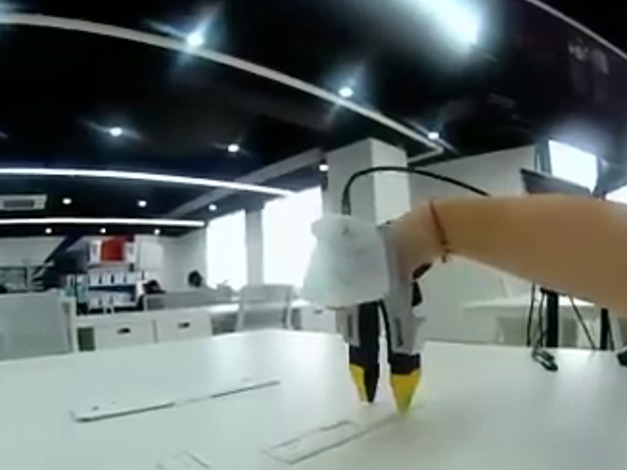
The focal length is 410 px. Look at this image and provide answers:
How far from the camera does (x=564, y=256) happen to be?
0.905 feet

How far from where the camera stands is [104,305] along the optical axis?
590.9cm

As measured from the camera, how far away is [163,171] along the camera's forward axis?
5263 millimetres

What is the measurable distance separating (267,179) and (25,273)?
167.71 inches

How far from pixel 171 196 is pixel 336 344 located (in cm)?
563.9

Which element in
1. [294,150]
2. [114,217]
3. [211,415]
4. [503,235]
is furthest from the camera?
[114,217]

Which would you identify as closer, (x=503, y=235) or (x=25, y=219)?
(x=503, y=235)

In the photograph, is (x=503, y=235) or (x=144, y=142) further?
(x=144, y=142)

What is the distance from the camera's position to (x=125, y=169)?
4.972 m

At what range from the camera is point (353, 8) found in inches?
102.41

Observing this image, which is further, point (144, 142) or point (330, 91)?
point (144, 142)

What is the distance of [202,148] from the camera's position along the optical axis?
15.983 ft

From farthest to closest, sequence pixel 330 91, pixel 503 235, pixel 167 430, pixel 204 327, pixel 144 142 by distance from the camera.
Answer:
pixel 144 142 → pixel 330 91 → pixel 204 327 → pixel 167 430 → pixel 503 235

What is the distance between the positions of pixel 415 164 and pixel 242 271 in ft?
9.635

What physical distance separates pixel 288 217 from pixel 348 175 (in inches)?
70.31

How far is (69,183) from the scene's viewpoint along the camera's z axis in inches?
202.28

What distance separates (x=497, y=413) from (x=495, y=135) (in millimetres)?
4768

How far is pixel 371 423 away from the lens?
14.54 inches

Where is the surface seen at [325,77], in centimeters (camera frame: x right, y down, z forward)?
(10.1, -144.6, 351.6)

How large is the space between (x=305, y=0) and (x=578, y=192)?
7.672 feet

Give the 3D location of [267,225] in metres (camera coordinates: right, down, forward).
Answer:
(-0.694, -0.152, 6.148)

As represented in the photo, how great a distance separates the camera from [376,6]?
2.562 m

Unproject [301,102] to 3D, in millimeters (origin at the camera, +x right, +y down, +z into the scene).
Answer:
(-117, -1365, 4013)
